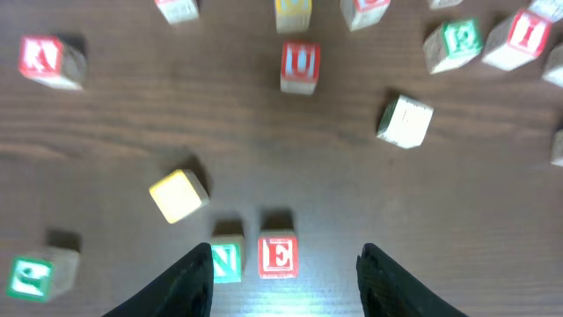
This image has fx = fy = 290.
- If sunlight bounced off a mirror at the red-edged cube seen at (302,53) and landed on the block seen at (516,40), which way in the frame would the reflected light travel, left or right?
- right
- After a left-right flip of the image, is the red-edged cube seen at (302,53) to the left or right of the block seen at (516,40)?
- right
